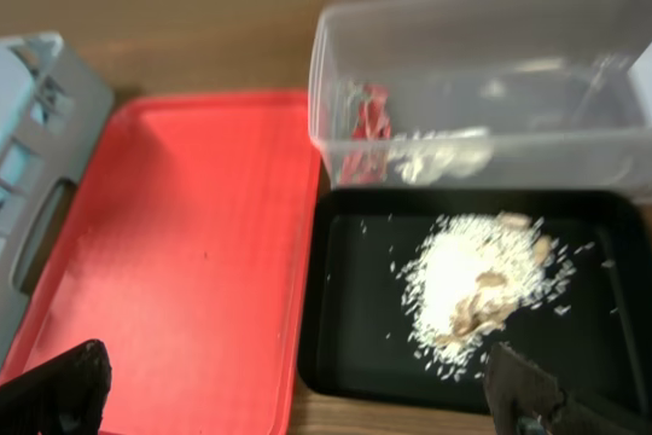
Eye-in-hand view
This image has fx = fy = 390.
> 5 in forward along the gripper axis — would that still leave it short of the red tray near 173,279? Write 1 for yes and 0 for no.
1
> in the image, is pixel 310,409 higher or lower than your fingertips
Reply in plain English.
In the image, pixel 310,409 appears lower than the fingertips.
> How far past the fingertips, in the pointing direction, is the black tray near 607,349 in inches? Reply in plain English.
6.5 in.
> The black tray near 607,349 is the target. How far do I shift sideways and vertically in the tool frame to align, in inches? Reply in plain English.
You'd move 9.6 in right and 5.9 in down.
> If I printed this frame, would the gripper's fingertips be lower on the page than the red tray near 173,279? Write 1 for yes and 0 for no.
1.
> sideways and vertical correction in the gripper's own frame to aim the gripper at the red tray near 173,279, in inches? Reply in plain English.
You'd move 5.2 in left and 6.3 in down.
